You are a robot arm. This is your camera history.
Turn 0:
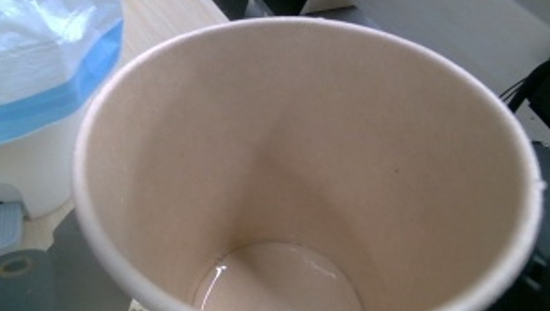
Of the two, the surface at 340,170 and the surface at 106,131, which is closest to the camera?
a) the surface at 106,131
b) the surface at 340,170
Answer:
a)
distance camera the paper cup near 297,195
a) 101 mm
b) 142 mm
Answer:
b)
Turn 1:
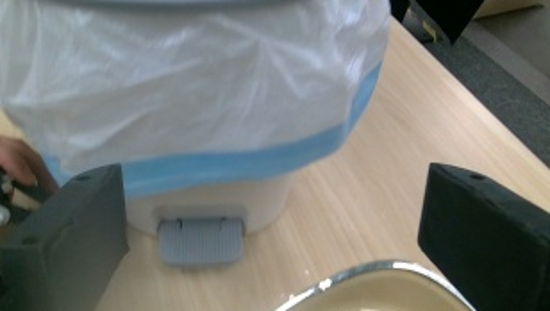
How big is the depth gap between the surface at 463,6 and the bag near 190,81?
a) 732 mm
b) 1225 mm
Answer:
b)
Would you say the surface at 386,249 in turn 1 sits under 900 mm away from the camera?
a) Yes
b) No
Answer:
a)
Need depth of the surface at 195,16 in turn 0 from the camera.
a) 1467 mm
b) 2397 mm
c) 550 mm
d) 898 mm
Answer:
c)
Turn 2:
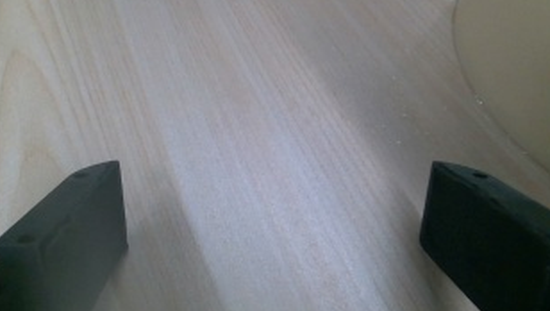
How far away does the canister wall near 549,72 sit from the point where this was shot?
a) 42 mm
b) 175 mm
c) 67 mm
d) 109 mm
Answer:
d)
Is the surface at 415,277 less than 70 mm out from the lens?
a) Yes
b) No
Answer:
b)
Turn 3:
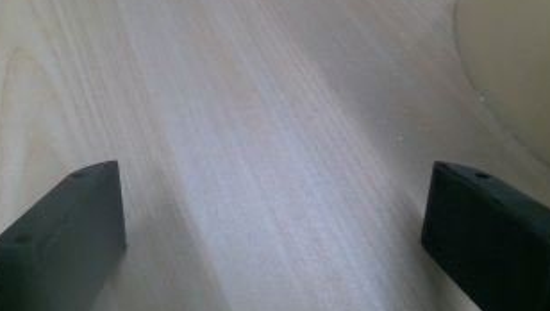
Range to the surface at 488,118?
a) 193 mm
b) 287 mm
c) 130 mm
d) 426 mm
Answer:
c)
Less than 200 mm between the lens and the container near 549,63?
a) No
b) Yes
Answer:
b)
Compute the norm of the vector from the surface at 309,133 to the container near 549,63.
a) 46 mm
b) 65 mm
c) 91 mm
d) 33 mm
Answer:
b)
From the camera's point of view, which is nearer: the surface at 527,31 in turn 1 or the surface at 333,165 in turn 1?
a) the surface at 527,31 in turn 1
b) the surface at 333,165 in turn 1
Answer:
b)
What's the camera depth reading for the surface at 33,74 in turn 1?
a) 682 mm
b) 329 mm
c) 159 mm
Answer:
c)
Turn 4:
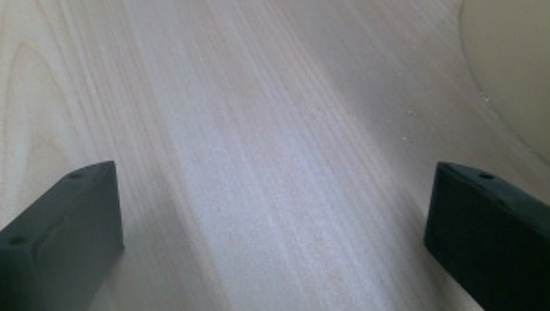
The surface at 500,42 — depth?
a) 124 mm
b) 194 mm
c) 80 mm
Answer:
a)
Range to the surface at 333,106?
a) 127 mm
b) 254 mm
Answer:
a)
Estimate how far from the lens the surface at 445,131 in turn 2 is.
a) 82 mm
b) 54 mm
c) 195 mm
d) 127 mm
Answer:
d)
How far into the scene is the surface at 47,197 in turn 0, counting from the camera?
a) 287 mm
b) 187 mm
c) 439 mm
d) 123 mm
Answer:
a)
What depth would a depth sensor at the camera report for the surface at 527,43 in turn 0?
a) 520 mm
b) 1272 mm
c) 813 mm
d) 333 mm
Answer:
b)
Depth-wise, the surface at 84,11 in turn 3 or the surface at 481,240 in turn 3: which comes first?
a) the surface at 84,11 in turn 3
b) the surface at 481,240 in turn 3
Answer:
b)
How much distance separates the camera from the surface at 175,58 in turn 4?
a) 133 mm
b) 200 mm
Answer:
a)
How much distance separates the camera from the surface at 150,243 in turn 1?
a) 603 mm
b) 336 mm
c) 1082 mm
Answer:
b)
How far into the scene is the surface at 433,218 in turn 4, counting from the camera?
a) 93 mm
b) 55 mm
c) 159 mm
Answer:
a)
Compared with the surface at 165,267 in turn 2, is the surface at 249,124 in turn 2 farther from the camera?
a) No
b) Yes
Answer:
b)
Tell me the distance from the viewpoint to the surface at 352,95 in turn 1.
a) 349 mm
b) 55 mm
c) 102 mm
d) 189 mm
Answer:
d)
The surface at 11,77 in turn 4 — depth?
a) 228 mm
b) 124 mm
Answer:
b)
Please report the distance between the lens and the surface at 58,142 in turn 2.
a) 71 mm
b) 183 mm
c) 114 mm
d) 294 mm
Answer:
c)
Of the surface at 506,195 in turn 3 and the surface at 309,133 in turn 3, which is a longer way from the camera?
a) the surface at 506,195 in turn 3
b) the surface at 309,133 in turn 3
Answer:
b)
